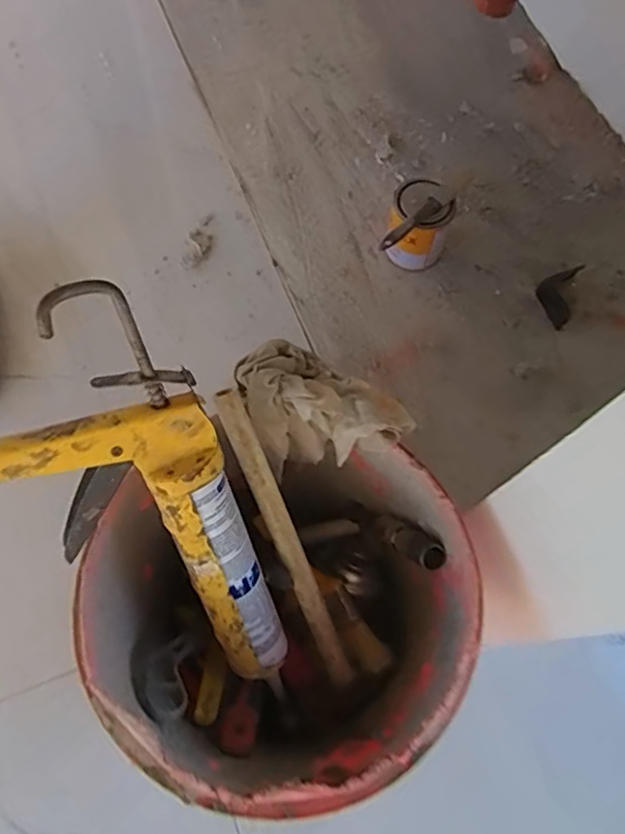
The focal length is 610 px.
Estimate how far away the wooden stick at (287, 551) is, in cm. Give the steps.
Opposite edges: (222, 391), (345, 685)
Physical span ≈ 26.3 cm
Apparent span = √((345 − 222)² + (685 − 391)²) = 319 px
Distance from the camera = focal length × physical span / apparent span = 610 × 26.3 / 319 = 50.3 cm
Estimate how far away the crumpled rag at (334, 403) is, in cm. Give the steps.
Opposite edges: (269, 465), (403, 406)
Physical span ≈ 11.8 cm
Apparent span = √((403 − 269)² + (465 − 406)²) = 146 px
Distance from the camera = focal length × physical span / apparent span = 610 × 11.8 / 146 = 49.3 cm
